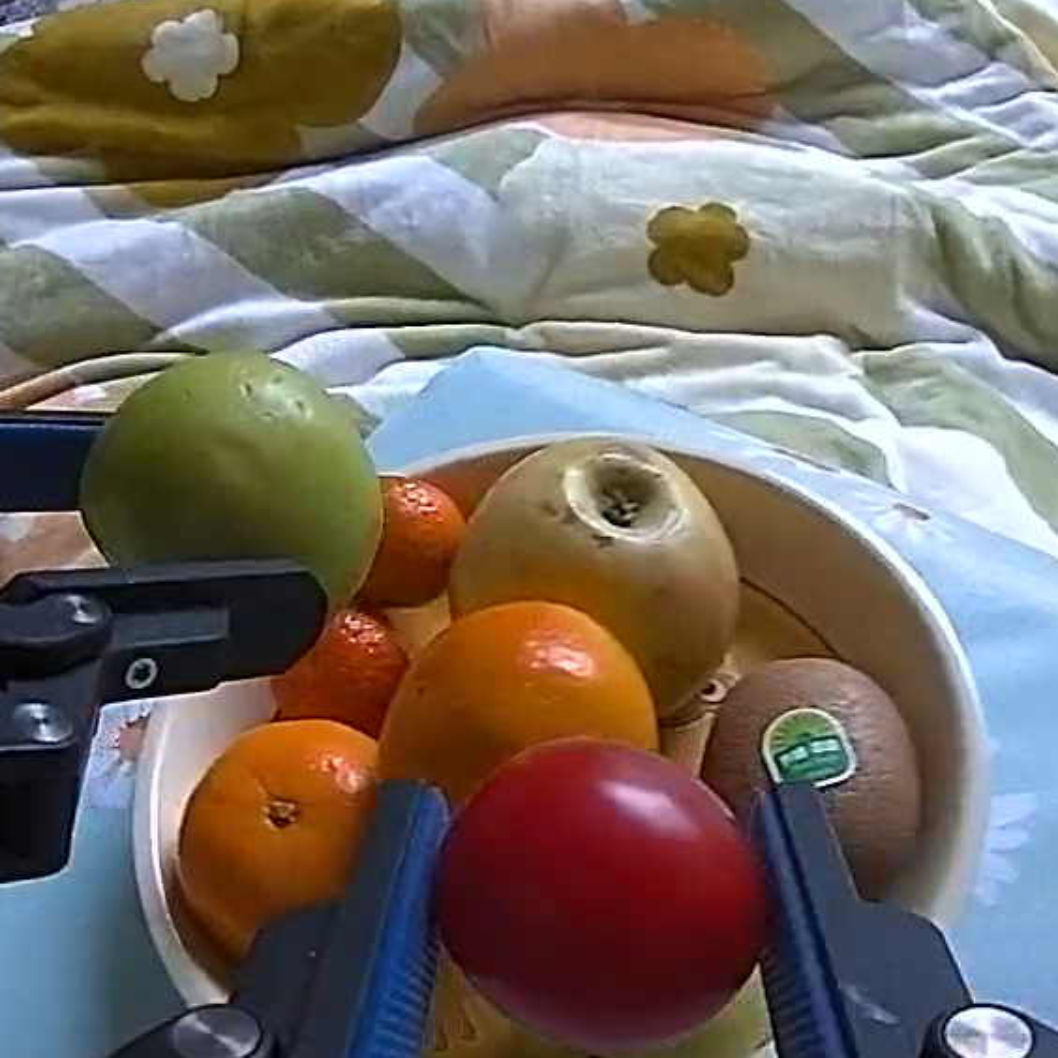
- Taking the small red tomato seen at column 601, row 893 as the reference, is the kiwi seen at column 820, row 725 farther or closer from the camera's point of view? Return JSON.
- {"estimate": "farther"}
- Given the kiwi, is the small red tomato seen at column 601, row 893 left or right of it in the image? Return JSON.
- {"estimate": "left"}
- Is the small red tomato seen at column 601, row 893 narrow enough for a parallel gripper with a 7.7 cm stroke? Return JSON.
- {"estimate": true}
